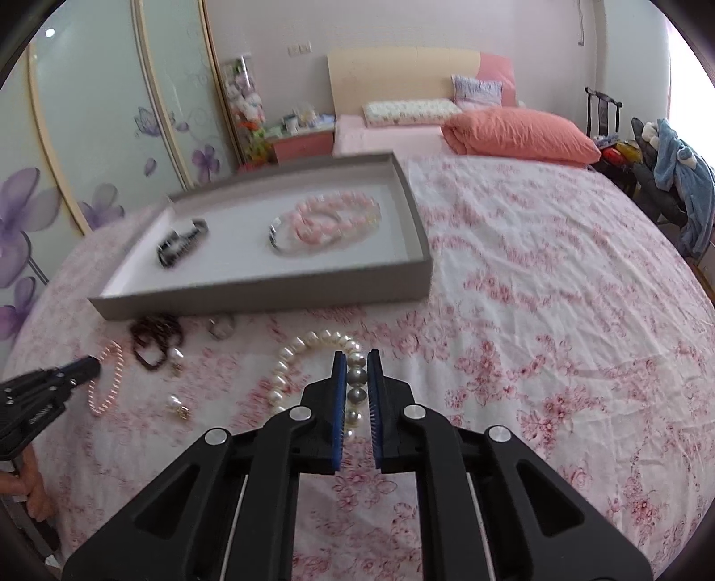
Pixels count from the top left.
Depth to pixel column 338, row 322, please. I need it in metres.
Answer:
0.178 metres.
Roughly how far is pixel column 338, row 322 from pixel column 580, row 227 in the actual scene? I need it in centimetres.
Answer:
27.5 centimetres.
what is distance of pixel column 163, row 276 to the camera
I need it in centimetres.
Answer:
24.0 centimetres.
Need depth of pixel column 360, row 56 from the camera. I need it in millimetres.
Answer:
1492 millimetres.
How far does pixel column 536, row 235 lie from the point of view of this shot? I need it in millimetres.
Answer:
218 millimetres.
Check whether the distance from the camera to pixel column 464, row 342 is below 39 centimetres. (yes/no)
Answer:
Yes.
